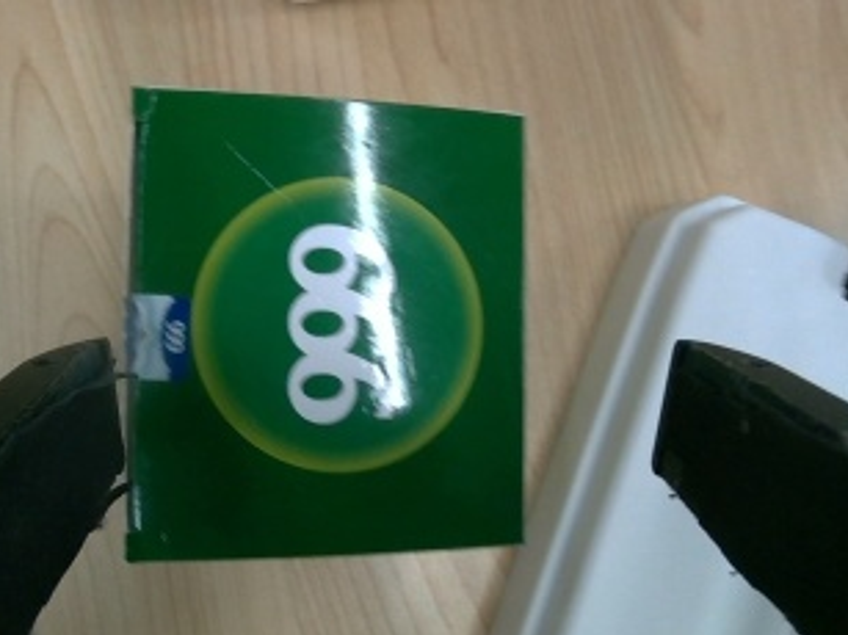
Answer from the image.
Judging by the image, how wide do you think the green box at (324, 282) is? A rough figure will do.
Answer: It's about 0.07m across.
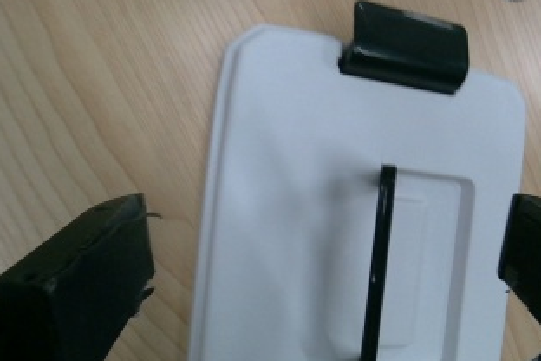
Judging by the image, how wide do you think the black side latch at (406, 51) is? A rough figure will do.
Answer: It's about 0.03m across.
